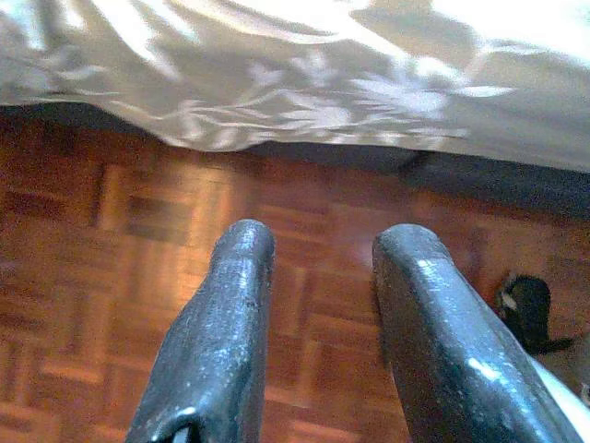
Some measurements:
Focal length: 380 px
Query: What is the depth value of the parquet floor at column 139, row 278? (in cm)
Result: 75.4cm.
Query: What's the distance from my viewpoint to point column 551, row 102? (in cm)
Result: 28.1cm.
Query: What's the camera's distance to point column 437, row 106? (in cm)
Result: 31.3cm.
